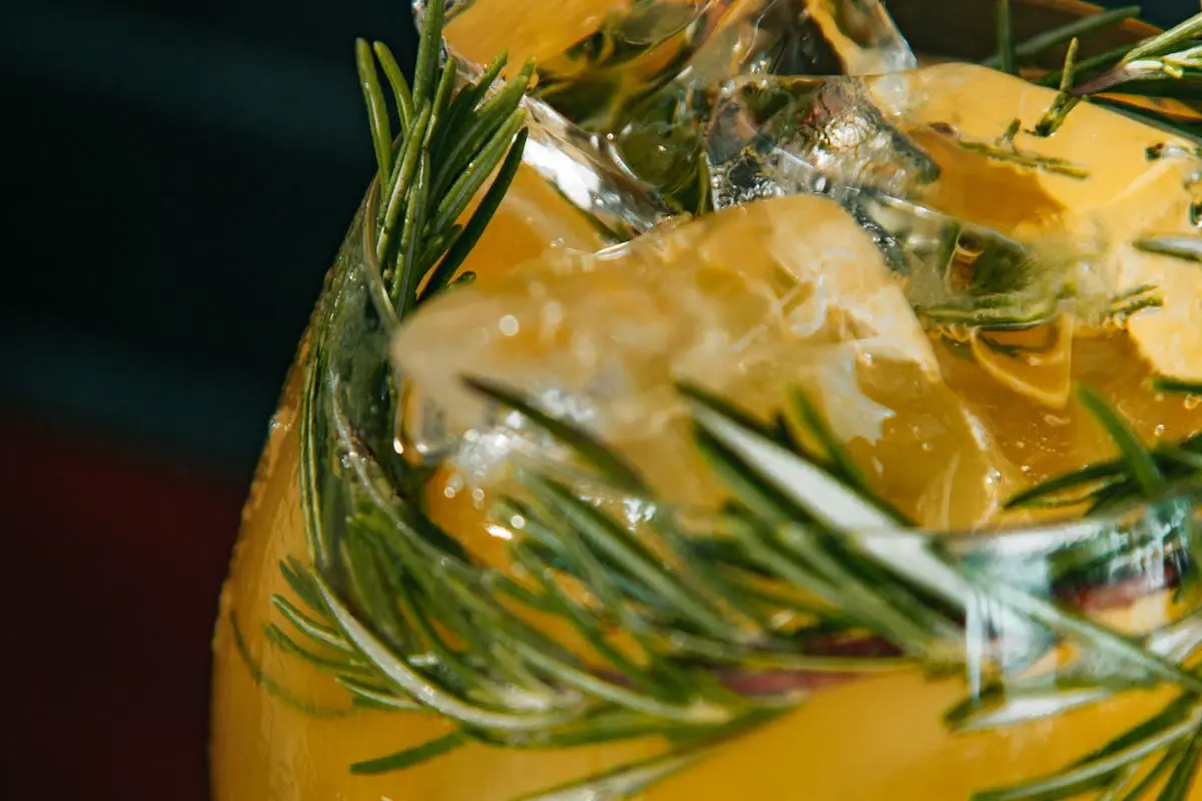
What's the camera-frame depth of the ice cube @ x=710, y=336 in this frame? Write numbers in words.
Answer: twelve centimetres
